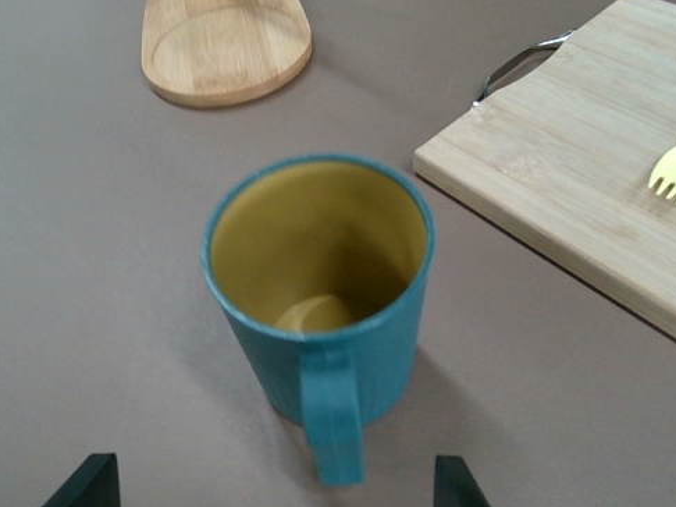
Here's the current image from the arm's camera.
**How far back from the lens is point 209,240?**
0.196 m.

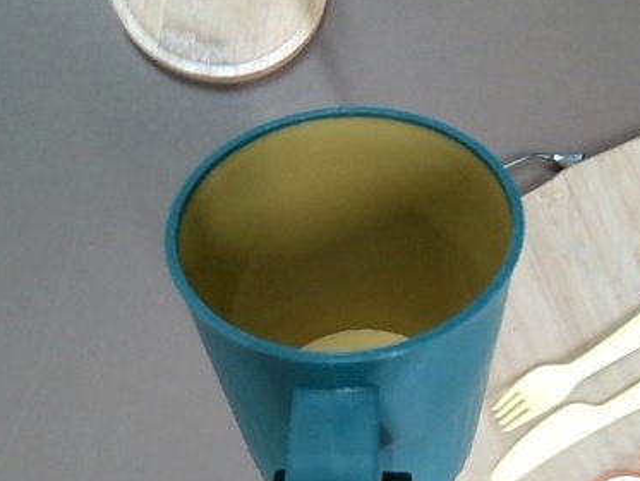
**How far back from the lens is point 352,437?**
0.129 m.

